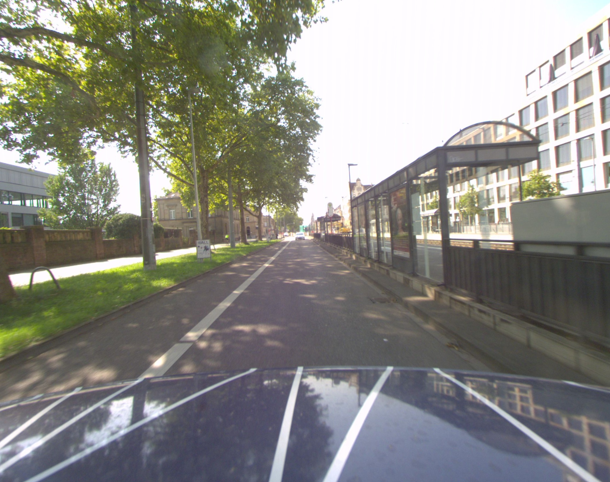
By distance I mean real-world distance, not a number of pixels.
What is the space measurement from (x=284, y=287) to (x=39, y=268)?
16.9m

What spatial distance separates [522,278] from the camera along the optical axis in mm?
3049

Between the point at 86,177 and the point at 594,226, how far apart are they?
4404 centimetres

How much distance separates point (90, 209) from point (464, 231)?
4662 centimetres

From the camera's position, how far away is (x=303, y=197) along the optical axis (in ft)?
142

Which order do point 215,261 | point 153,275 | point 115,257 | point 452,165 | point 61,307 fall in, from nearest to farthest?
point 452,165, point 61,307, point 153,275, point 215,261, point 115,257

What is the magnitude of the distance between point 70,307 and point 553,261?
869cm

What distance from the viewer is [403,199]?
641cm

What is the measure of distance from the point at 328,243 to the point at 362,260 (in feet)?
45.4

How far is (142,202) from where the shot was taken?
11.5 meters

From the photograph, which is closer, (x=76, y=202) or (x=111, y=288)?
(x=111, y=288)

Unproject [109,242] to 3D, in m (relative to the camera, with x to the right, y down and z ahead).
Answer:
(-16.05, 0.12, 21.47)

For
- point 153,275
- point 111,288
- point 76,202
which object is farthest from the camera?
point 76,202

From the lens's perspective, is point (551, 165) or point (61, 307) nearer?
point (61, 307)

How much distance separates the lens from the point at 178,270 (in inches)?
453

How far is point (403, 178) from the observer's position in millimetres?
6303

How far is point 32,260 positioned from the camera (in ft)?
49.8

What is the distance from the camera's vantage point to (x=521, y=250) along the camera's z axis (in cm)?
312

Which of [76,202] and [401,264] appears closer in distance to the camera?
[401,264]

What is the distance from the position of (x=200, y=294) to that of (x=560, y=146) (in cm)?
4901

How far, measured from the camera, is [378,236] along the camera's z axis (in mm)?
8791

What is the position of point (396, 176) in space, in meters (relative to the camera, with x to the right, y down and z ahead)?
(2.72, -1.95, 7.95)

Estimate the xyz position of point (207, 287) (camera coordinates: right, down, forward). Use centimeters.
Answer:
(-299, 143, 813)
